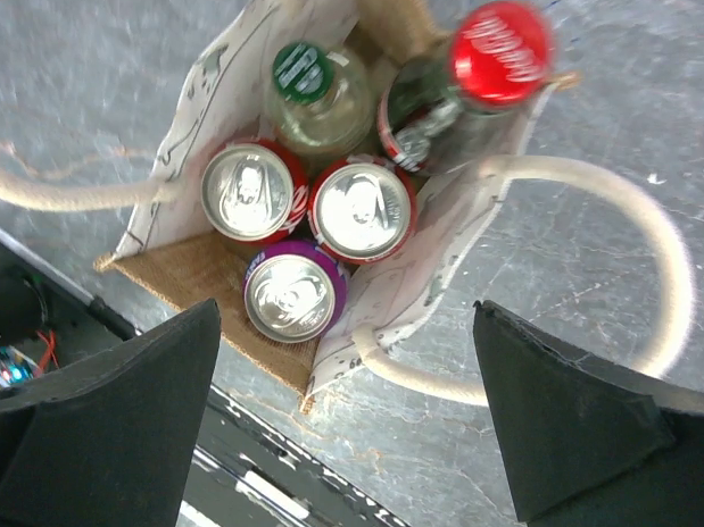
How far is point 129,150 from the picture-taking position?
0.37 m

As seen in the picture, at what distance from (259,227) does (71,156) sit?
224mm

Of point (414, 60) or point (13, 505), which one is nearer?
point (13, 505)

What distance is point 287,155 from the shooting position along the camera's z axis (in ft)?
0.85

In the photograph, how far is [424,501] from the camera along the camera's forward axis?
412 mm

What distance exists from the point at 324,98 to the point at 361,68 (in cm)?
4.1

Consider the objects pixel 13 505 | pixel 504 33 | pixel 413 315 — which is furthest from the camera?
pixel 413 315

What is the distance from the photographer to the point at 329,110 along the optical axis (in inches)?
8.89

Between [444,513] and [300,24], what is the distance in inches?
16.57

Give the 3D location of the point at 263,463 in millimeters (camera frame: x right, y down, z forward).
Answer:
(-83, 187, 410)

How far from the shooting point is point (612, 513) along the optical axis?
73 millimetres

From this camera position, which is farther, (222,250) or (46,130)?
(46,130)

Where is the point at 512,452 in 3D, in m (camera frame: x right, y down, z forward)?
(0.042, 0.049, 0.114)

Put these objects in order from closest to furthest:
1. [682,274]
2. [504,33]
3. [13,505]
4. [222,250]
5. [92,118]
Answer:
[13,505] → [504,33] → [682,274] → [222,250] → [92,118]

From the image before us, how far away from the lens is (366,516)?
416mm

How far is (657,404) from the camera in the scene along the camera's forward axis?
6.4 cm

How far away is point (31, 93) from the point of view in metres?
0.36

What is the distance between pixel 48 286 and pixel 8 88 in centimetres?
16.7

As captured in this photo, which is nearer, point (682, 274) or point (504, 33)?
point (504, 33)

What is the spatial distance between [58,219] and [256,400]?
23.3 cm

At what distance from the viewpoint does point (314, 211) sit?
0.837 feet

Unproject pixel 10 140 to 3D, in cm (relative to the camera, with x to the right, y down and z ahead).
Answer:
(-28.6, -10.3, 36.8)

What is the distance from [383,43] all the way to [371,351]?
19.5 cm
